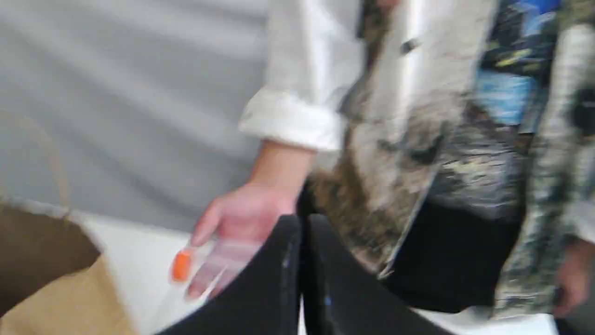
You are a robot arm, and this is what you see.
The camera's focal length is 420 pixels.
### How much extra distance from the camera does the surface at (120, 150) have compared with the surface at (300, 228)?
63.6 cm

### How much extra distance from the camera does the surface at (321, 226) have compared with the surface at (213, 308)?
3.7 cm

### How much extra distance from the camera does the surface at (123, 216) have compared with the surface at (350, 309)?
59.1 cm

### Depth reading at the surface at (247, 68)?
61.9 cm

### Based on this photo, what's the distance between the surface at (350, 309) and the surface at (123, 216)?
66.1 cm

